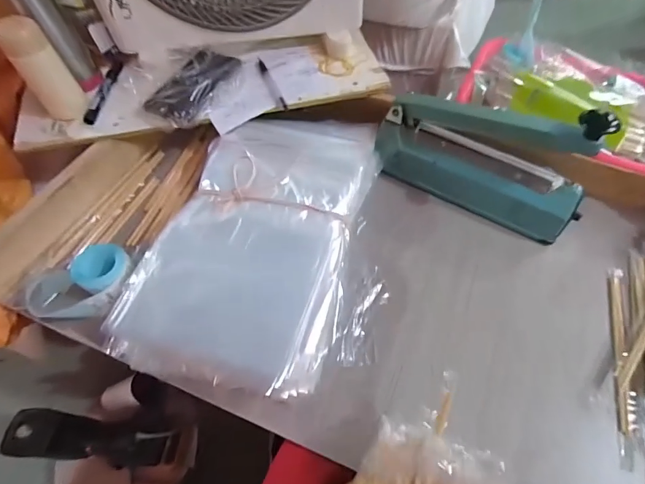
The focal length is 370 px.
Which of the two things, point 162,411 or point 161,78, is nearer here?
point 161,78

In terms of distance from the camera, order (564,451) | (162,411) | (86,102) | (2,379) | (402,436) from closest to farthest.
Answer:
(402,436) < (564,451) < (86,102) < (162,411) < (2,379)

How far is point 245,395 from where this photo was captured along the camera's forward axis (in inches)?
15.57

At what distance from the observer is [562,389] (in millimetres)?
406

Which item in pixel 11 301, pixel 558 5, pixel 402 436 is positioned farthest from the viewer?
pixel 558 5

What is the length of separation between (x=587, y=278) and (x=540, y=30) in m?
2.18

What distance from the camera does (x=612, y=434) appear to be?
14.93 inches

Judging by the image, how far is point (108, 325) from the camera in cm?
42.1

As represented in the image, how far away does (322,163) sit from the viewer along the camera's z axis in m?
0.53

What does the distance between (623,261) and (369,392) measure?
40.5 cm

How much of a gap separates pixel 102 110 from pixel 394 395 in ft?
1.85

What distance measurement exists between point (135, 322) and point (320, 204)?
249mm

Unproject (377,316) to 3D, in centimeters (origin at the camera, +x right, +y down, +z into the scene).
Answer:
(7.2, 9.4, 46.6)

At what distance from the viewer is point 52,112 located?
55.3 centimetres

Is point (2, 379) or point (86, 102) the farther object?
point (2, 379)

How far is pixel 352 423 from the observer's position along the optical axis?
40.4 centimetres

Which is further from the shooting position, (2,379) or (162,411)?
(2,379)

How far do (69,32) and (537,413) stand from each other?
2.580 ft

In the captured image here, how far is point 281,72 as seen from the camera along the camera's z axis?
0.62 m

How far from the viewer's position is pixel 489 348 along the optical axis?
0.43 metres

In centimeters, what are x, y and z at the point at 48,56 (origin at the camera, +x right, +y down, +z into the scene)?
(-34.6, -23.7, 51.1)

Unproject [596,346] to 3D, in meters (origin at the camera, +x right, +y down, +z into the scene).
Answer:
(0.347, 0.132, 0.431)

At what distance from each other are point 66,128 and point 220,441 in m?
0.66
